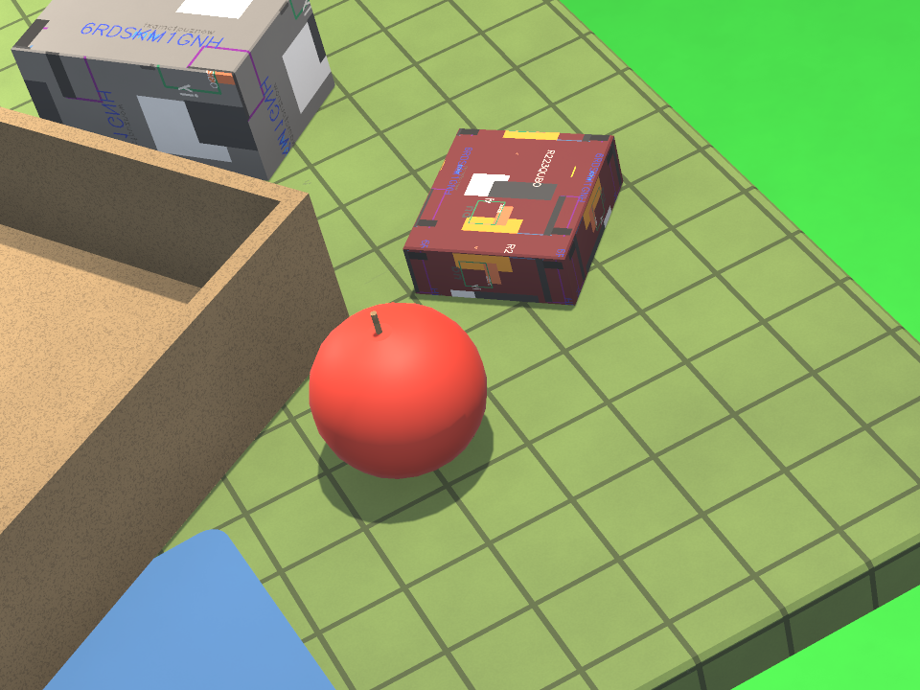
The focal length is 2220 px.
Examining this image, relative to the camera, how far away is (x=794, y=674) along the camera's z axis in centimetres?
157.7

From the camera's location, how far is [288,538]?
87.4 cm

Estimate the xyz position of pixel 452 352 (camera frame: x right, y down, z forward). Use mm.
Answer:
(-3, 3, 851)

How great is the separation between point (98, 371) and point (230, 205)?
0.099 m

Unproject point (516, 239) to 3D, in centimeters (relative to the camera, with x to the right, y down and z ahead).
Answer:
(2.4, -4.4, 93.0)

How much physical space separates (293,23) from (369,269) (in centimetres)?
13.5

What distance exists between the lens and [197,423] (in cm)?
87.9

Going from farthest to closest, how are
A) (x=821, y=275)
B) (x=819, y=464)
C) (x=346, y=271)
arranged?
(x=346, y=271), (x=821, y=275), (x=819, y=464)

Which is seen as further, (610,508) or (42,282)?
(42,282)

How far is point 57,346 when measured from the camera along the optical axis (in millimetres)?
977

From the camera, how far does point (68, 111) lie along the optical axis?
3.485ft

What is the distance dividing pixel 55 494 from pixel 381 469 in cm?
12.6

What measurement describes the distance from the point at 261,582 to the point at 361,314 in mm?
111

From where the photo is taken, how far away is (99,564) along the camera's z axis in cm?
85.0

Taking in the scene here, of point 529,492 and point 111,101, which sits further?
point 111,101

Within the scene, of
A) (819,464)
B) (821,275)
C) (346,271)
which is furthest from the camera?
(346,271)

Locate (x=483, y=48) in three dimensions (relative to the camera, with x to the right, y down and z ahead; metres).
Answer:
(0.011, -0.144, 1.078)

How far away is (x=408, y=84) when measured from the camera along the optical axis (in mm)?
1070

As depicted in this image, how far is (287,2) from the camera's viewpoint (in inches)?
40.47

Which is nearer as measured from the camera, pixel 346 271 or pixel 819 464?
pixel 819 464

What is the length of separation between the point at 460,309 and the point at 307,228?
0.269 feet

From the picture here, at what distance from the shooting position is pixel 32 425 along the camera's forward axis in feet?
3.095

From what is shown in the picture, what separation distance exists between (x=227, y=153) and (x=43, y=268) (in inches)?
3.95
